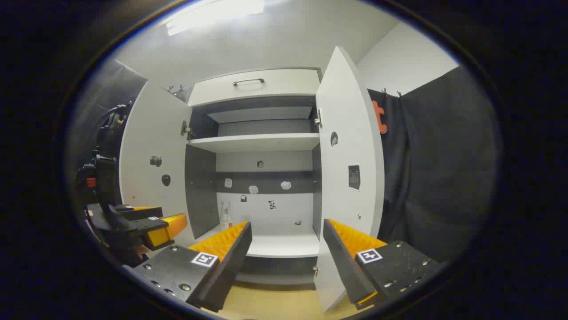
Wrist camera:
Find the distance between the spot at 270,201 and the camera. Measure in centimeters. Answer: 69 cm
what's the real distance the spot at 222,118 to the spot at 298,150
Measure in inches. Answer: 16 in
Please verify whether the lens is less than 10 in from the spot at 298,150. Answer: no
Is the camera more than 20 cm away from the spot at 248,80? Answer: yes
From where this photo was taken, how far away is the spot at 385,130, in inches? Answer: 32 in
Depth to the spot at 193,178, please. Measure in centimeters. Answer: 48 cm
